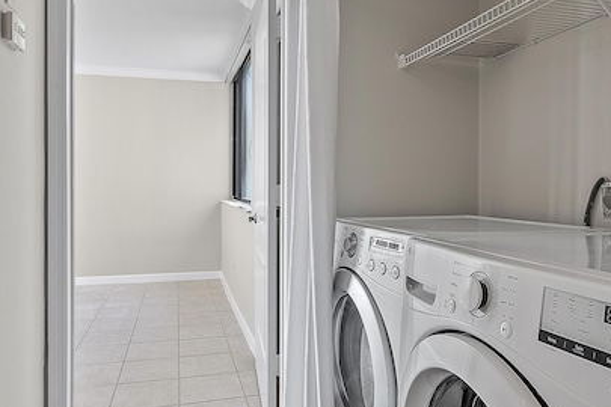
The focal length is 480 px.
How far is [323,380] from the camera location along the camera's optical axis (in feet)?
4.86

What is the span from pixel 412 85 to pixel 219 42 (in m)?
2.37

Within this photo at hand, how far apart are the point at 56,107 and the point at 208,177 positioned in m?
3.61

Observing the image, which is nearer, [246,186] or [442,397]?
[442,397]

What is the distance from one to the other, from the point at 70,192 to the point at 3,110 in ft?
1.61

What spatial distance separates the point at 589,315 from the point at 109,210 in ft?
16.4

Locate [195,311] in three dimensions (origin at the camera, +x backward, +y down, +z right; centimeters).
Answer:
(-404, 91, -93)

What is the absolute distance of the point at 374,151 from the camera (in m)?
1.93

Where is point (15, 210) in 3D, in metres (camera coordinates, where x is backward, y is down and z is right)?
(-1.37, 0.02, -0.84)

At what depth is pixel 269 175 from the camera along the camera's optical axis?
2.06 meters

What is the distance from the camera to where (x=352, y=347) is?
1519mm

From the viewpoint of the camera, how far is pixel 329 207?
153 centimetres

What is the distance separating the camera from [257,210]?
241cm

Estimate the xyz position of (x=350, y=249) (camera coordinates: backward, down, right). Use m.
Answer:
(-1.44, 0.14, 0.14)

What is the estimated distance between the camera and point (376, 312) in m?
1.23

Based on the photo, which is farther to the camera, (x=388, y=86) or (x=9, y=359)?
(x=388, y=86)

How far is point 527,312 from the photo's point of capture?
0.72m

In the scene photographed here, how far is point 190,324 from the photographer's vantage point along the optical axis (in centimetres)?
367

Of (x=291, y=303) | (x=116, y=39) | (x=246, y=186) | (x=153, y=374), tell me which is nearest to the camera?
(x=291, y=303)

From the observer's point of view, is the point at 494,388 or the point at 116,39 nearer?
the point at 494,388

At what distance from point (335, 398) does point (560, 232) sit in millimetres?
836

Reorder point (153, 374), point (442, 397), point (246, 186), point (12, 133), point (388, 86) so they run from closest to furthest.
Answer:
point (442, 397) < point (12, 133) < point (388, 86) < point (153, 374) < point (246, 186)

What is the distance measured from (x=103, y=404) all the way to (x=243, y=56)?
114 inches
